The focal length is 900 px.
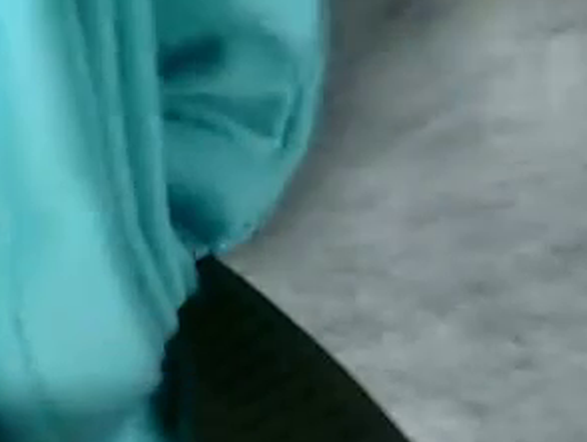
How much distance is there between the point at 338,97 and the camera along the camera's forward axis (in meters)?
0.142

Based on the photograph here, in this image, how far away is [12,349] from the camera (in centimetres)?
10.6

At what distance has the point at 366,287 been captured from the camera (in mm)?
163

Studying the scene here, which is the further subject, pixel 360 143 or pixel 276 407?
pixel 360 143

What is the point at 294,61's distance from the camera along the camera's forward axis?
0.122 m

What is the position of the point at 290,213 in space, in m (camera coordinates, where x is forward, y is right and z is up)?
(0.153, 0.000, 0.001)

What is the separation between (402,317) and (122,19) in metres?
0.083

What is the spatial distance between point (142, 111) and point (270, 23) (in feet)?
0.074

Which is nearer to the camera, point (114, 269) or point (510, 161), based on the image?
point (114, 269)

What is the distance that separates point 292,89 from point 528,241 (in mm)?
56

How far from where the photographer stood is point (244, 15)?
11.8cm

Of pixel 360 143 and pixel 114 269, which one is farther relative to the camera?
pixel 360 143

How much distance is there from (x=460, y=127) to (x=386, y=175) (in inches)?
0.54

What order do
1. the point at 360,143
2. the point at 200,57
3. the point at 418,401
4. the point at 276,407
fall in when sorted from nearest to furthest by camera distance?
the point at 276,407, the point at 200,57, the point at 360,143, the point at 418,401

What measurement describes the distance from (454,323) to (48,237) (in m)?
0.087

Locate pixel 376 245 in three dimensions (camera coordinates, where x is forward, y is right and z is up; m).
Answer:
(0.158, 0.014, -0.004)

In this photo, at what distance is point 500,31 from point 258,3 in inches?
1.56

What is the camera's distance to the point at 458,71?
14.1 centimetres

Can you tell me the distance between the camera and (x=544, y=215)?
156 millimetres

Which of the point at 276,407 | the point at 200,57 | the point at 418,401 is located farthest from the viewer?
the point at 418,401

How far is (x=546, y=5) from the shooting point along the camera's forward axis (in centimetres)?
13.6

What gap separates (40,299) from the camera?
10.5cm

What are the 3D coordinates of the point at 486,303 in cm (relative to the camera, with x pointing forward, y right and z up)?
(16.6, 3.3, -1.4)
